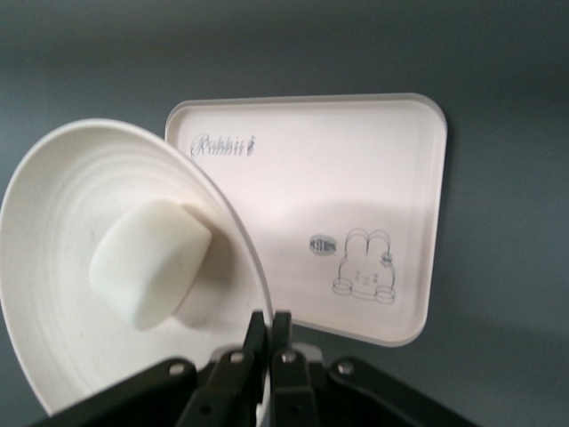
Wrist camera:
camera to the small white bun distance pls
14.6 cm

How wide does the hand have to open to take the small white bun?
5.2 cm

